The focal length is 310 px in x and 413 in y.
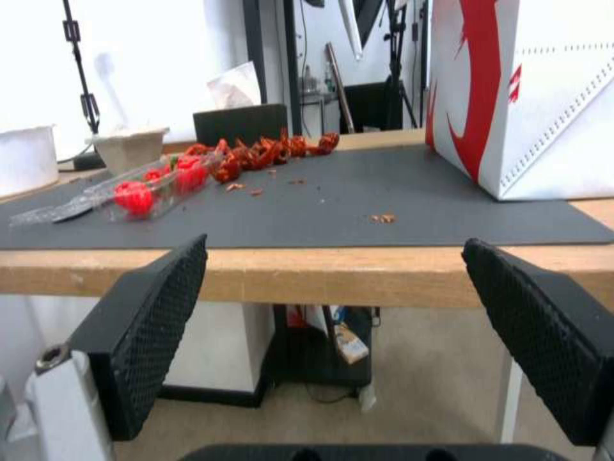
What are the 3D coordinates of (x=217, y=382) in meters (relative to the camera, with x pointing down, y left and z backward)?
(0.436, 0.349, -1.199)

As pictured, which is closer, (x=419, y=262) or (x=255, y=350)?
(x=419, y=262)

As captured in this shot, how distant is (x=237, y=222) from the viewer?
12.61 inches

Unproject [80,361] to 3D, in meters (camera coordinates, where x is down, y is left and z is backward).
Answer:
(0.021, 0.050, -0.068)

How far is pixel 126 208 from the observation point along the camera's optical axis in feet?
1.174

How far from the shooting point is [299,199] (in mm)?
363

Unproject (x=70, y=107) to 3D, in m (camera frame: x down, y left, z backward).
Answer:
(-0.301, 0.772, -1.000)

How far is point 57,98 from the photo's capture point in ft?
3.282

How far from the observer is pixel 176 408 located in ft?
3.999

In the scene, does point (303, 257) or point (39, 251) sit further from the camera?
point (39, 251)

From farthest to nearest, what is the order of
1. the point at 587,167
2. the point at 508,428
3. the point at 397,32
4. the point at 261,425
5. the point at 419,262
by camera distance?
the point at 397,32 > the point at 261,425 > the point at 508,428 > the point at 587,167 > the point at 419,262

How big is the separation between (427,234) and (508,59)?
135 mm

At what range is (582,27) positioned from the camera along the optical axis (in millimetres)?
246

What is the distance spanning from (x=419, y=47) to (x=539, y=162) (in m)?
2.519

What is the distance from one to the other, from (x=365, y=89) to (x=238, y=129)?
7.094 ft

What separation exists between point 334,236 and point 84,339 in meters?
0.204

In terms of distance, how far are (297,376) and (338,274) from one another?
1063 mm

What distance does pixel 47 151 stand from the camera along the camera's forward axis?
2.052 ft

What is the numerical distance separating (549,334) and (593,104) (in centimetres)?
26.8

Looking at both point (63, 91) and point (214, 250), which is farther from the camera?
point (63, 91)

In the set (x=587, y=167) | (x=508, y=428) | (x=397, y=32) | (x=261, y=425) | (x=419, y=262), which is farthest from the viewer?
(x=397, y=32)

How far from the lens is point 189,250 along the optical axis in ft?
0.351

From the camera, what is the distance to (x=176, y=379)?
4.072 ft
